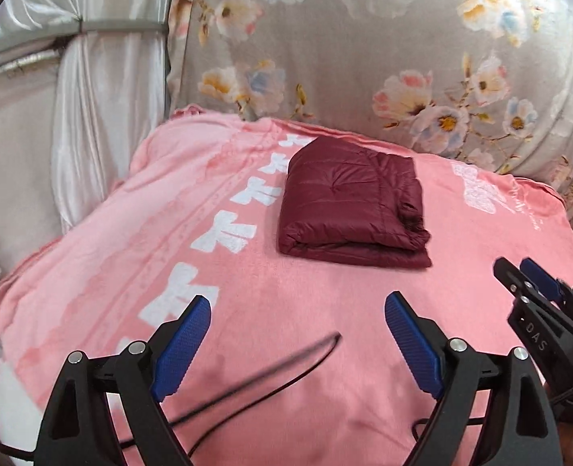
From the camera, how far is the spot at pixel (148, 69)? Use a full sentence. The spot at pixel (148, 69) is at a depth of 52.1 centimeters.
Out of the spot at pixel (504, 180) and the maroon quilted jacket at (349, 203), which one is the farther away? Use a full sentence. Of the spot at pixel (504, 180) and the maroon quilted jacket at (349, 203), the more distant from the viewpoint is the spot at pixel (504, 180).
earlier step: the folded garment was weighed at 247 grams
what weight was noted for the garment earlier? 247 grams
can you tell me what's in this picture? a folded maroon padded garment lies on a pink cloth with white shapes on it, with flowered fabric behind, a pale curtain on the left, and black and blue gripper parts and cables in front.
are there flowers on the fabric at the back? yes, there are
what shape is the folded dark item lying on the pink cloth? roughly rectangular
Say whether the spot at pixel (332, 320) is located less than 10 centimeters from the camera that shot this. True or false? False.
